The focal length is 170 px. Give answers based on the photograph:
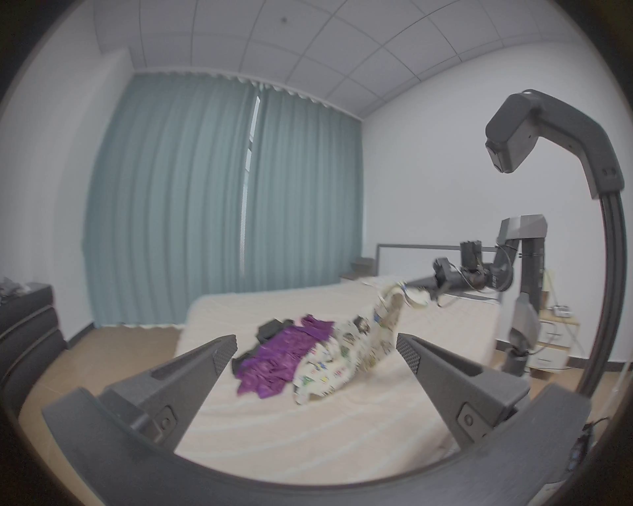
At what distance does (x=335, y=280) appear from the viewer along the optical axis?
221.5 centimetres

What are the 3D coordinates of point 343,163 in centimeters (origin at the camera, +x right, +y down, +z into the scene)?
(38.4, -122.9, 217.2)

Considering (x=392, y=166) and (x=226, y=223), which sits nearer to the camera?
(x=226, y=223)

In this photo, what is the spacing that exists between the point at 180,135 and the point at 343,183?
2007 mm

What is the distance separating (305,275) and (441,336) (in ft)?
5.01

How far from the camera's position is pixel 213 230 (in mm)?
1464

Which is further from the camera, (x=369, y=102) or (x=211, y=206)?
(x=369, y=102)

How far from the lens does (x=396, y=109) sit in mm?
1728

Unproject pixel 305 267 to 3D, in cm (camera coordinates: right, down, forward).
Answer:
(-11.3, 16.3, 197.8)

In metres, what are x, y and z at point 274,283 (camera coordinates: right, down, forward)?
(-0.438, 0.332, 1.796)

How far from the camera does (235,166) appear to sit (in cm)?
151.7

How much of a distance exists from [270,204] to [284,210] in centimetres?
16.2

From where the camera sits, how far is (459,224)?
1253mm

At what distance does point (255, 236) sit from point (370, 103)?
246.6cm

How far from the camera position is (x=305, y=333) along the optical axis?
0.61 meters

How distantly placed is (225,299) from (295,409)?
3.456 ft

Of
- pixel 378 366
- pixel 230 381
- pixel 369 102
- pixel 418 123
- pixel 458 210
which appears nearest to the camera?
pixel 230 381

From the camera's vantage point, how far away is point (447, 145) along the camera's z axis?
1.26 meters

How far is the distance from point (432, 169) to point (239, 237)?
2.10m

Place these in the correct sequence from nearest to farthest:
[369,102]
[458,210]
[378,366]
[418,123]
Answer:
[378,366] < [458,210] < [418,123] < [369,102]

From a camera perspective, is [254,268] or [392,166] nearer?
[254,268]

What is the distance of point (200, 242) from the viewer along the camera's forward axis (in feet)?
4.64

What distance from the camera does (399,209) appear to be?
73.25 inches
